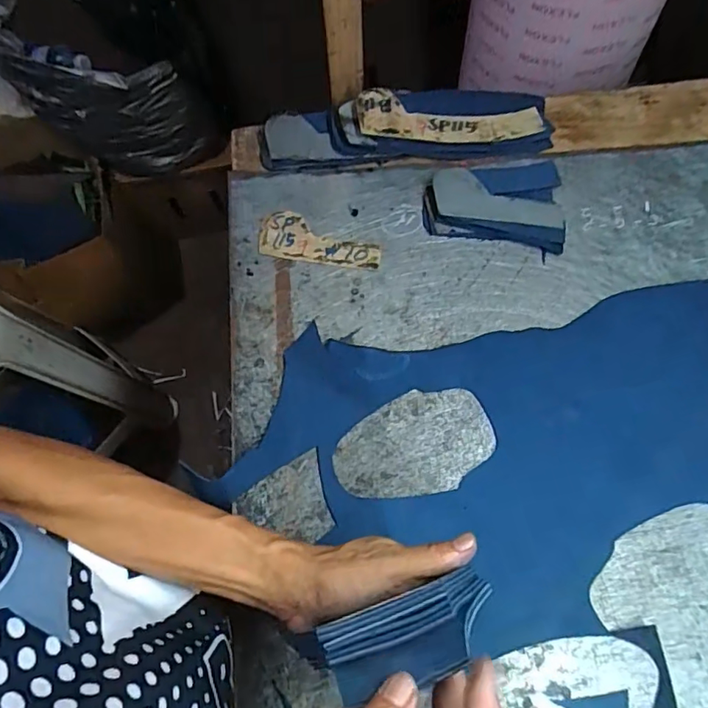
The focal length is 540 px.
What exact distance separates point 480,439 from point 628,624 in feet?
0.60

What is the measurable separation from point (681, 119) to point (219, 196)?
48.59 inches

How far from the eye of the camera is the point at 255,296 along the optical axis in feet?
1.80

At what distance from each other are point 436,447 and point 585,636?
187 millimetres

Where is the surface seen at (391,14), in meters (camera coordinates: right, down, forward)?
(0.088, -0.804, 1.268)

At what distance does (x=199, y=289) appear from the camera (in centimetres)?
172.9

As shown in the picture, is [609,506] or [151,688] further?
[609,506]

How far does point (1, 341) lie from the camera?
951mm

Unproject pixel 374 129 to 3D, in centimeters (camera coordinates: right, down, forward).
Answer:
(2.2, -24.3, 57.8)

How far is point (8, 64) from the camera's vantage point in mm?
1144

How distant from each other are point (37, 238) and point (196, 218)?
1.451 feet

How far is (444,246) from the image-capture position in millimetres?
566

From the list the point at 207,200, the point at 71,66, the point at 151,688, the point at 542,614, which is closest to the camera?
the point at 151,688

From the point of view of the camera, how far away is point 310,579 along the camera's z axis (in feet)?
1.09

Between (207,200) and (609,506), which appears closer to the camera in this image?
(609,506)

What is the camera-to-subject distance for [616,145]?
0.62m

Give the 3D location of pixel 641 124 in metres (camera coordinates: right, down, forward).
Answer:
(0.338, -0.269, 0.629)

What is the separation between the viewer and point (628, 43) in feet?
2.73

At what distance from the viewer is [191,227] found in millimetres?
1674

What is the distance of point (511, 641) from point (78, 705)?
312 mm

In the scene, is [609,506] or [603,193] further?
[603,193]

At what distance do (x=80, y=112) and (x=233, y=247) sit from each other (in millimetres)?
917

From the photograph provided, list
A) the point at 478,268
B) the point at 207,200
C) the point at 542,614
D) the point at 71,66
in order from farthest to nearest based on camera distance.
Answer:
the point at 207,200
the point at 71,66
the point at 478,268
the point at 542,614
